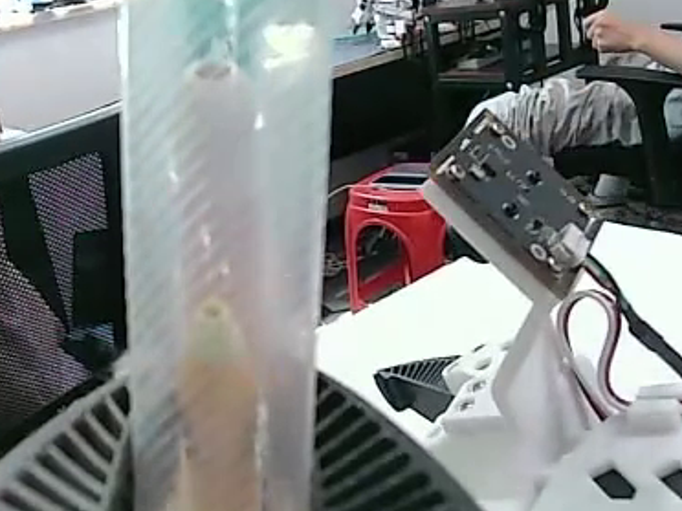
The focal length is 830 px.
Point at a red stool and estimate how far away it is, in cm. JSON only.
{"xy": [389, 200], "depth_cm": 180.6}
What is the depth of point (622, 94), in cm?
158.3
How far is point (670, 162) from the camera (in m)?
1.51
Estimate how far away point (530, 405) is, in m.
0.20
